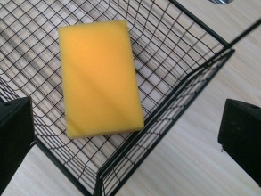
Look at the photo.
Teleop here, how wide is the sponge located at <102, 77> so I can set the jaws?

Close to 6.8 centimeters.

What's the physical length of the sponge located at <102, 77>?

About 10.9 centimeters, I think.

